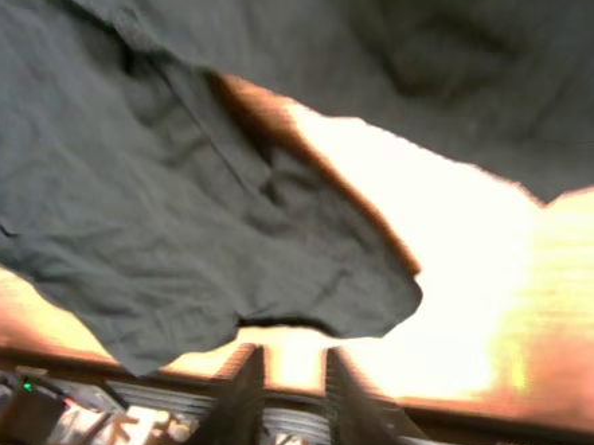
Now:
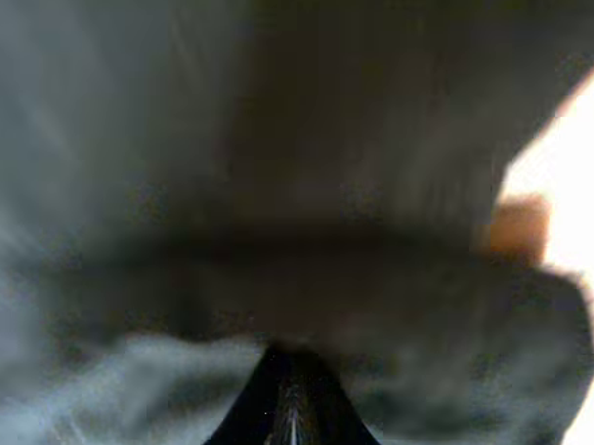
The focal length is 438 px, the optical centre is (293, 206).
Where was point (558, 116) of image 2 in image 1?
out of view
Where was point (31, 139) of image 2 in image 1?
out of view
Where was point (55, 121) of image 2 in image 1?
out of view
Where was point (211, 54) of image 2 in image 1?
out of view
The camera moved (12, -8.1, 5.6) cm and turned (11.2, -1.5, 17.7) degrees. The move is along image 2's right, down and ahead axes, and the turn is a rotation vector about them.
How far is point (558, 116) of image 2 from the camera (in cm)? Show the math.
Match in image 1: out of view, so can't triangulate
Estimated depth ≈ 6.4 cm
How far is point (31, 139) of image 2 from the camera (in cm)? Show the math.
Match in image 1: out of view, so can't triangulate
Estimated depth ≈ 7.3 cm
